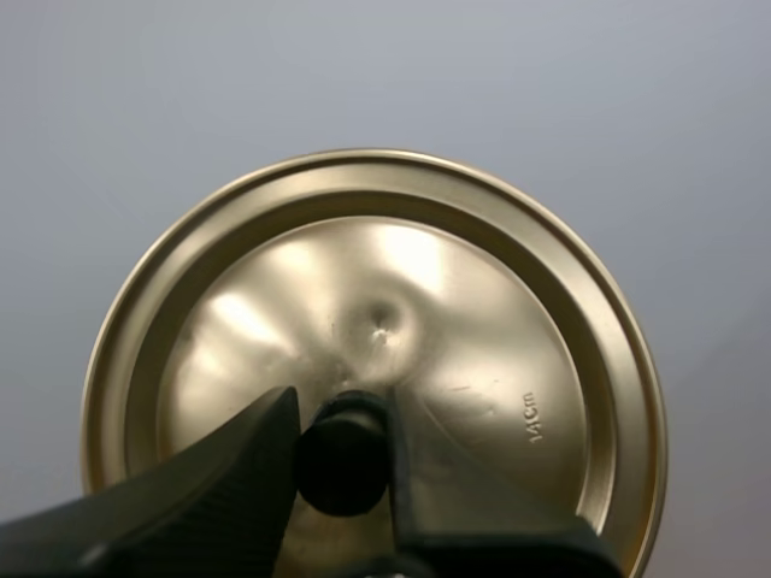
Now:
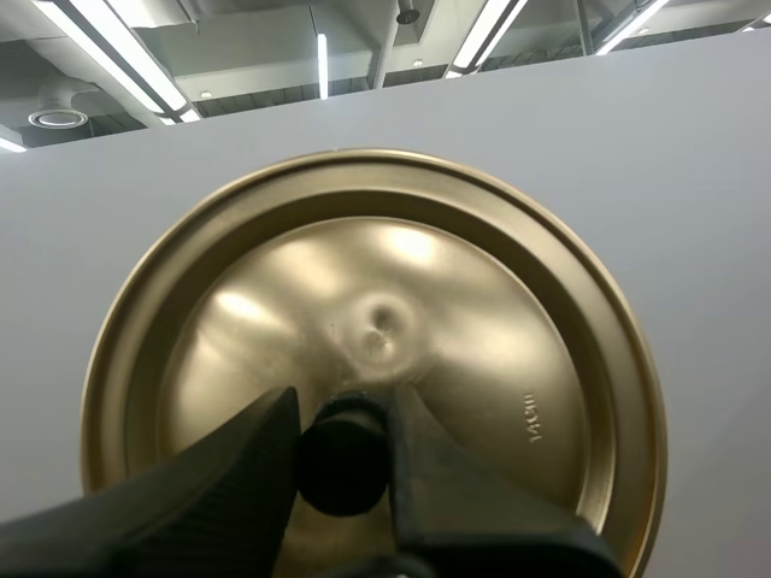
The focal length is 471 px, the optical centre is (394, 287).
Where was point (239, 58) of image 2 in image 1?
out of view
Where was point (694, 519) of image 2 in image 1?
[715, 392]
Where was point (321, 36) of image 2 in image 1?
out of view
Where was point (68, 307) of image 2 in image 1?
out of view
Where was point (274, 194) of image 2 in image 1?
moved
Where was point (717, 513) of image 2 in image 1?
[740, 386]
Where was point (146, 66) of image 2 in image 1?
out of view
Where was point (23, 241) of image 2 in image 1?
out of view
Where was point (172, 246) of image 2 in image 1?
moved
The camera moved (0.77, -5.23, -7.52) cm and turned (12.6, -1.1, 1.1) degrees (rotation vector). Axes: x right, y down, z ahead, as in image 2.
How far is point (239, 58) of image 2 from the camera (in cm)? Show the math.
Match in image 1: out of view, so can't triangulate
Depth by eye ≈ 239.9 cm
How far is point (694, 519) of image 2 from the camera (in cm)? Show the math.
Match in image 1: (715, 392)
Lens distortion: small
Without the rotation = (715, 392) rotated by (-12.6, 1.1, -1.1) degrees = (757, 504)
Disparity in x = 757 − 694 = 63 px
Pixels from centre = 757 − 394 = 363 px
Depth = (focal length × move right − pixels from centre × move ahead) / disparity = (471 × 0.77 − 363 × (-7.52)) / 63 = (362.67 − (-2729.76)) / 63 = 3092.43 / 63 = 49.1 cm
